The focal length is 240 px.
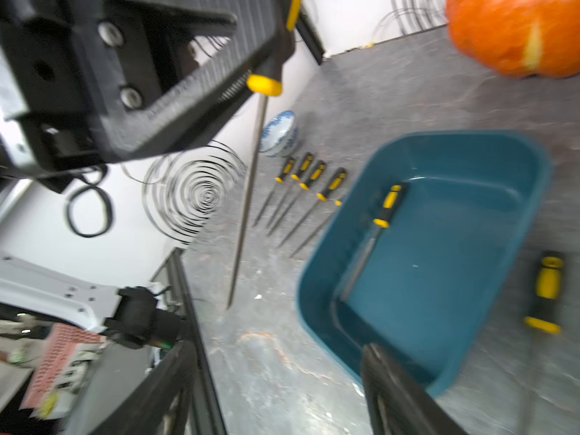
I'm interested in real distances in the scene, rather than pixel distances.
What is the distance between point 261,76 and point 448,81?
1.369 ft

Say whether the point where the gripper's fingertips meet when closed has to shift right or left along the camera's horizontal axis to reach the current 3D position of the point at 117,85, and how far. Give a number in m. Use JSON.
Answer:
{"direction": "left", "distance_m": 0.063}

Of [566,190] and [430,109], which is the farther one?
[430,109]

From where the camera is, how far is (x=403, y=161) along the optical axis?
322 millimetres

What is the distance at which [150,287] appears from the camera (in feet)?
2.271

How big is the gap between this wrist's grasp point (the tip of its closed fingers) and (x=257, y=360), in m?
0.298

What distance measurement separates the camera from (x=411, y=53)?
19.11 inches

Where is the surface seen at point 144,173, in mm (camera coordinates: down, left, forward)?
(-112, 401, 647)

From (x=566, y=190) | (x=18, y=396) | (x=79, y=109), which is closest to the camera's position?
(x=79, y=109)

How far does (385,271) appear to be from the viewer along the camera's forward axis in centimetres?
29.7

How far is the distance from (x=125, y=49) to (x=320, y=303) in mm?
285

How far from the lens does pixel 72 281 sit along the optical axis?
367 millimetres

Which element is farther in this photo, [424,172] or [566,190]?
[424,172]

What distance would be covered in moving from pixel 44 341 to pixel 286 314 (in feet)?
4.164

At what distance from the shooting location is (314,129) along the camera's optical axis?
0.574m

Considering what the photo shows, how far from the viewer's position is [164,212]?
0.706 meters

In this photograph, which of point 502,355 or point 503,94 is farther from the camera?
point 503,94

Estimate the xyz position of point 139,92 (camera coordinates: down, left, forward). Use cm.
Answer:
(-4.8, 6.2, 9.7)

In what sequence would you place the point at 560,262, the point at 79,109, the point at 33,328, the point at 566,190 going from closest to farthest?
the point at 79,109, the point at 560,262, the point at 566,190, the point at 33,328

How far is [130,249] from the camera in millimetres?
690

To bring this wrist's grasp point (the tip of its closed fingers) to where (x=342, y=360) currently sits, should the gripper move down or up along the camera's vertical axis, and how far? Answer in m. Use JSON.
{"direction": "down", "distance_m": 0.065}

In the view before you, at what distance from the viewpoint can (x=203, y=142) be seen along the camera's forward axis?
0.140 meters

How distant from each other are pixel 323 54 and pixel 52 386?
1.228 meters

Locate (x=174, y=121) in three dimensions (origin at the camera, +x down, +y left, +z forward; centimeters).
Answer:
(-3.6, 4.8, 9.7)

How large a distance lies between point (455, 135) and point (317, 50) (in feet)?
2.112

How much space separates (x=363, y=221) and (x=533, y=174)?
16.0cm

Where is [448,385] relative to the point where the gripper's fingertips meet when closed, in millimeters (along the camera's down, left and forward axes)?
(53, -108, 71)
